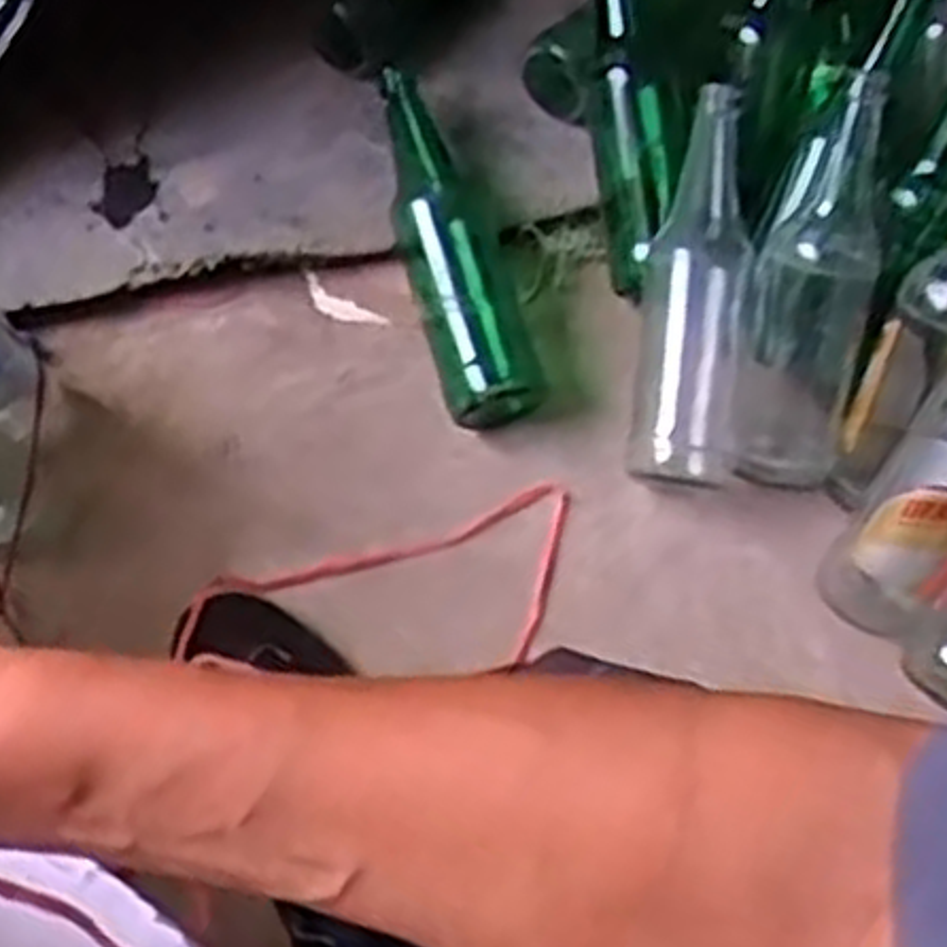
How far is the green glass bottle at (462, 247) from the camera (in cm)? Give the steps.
Edge pixels: (393, 67), (497, 428)
Physical size ~ 26.0 cm
Size in pixels = sqrt((497 - 393)**2 + (428 - 67)**2) = 376 px
Focal length ~ 1460 px
Depth = focal length * physical size / size in pixels = 1460 * 26.0 / 376 = 101.0 cm
